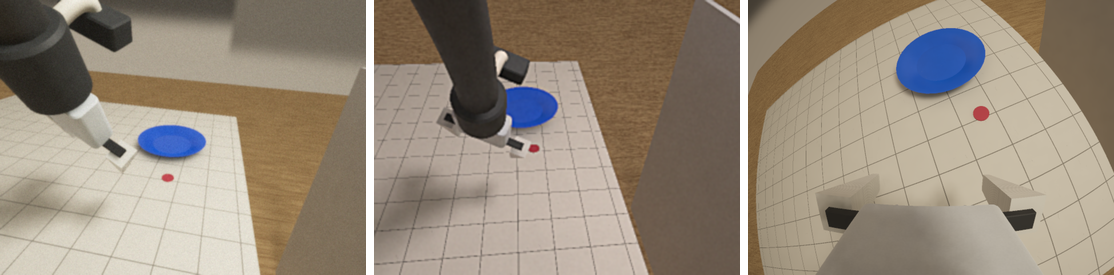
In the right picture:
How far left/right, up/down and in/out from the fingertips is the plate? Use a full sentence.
The end effector reaches the plate with its fingertips after moving 17 mm right, 157 mm up and 206 mm forward.

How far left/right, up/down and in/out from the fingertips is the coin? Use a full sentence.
The end effector reaches the coin with its fingertips after moving 75 mm right, 57 mm up and 131 mm forward.

